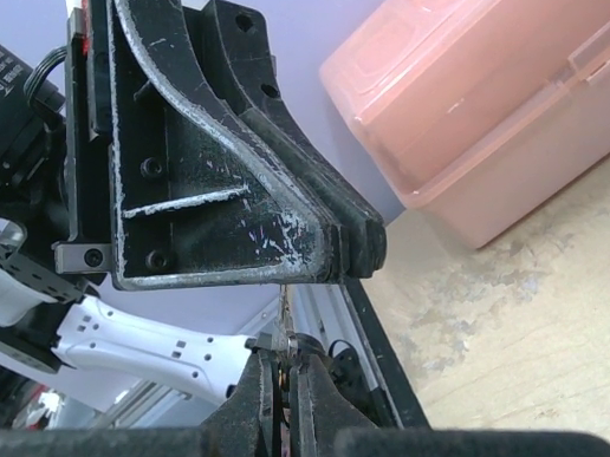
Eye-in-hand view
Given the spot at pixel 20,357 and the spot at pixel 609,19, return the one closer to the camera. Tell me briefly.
Going with the spot at pixel 609,19.
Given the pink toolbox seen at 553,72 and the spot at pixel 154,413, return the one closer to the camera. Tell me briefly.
Going with the pink toolbox seen at 553,72.
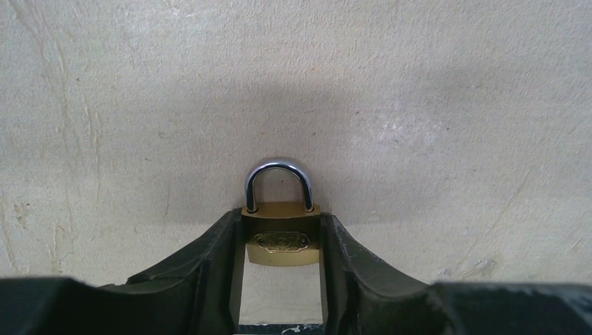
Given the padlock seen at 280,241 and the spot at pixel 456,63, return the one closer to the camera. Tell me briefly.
Going with the spot at pixel 456,63.
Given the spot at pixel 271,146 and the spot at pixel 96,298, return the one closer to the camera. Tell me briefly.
Going with the spot at pixel 96,298.
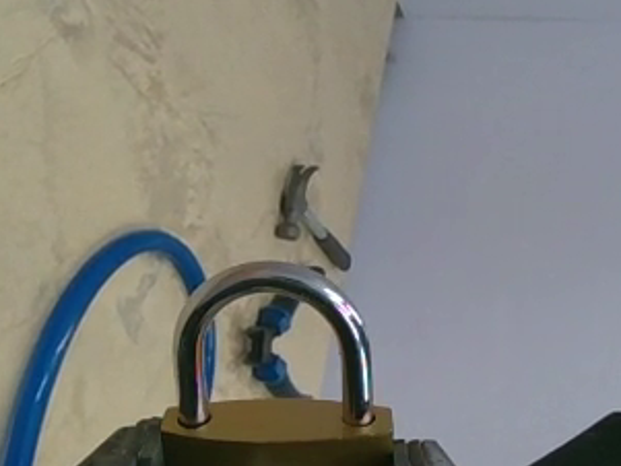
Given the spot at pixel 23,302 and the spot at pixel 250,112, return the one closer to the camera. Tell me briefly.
Going with the spot at pixel 23,302.
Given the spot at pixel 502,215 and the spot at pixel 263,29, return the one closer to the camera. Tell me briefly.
Going with the spot at pixel 263,29.
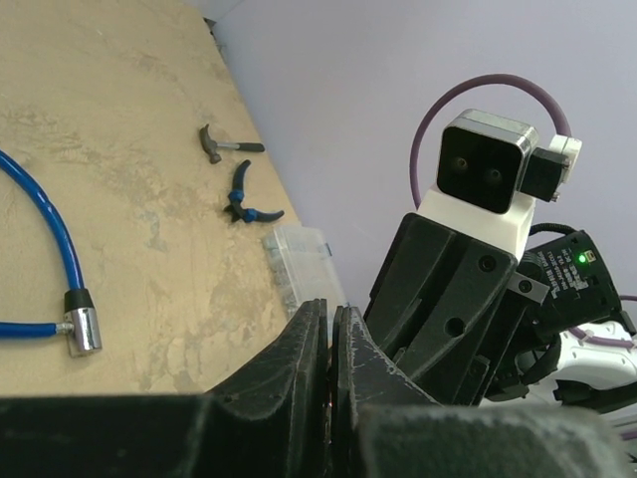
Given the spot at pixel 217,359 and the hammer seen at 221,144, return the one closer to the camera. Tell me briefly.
Going with the spot at pixel 217,359.
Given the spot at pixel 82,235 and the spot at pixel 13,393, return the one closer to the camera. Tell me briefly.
Going with the spot at pixel 13,393.
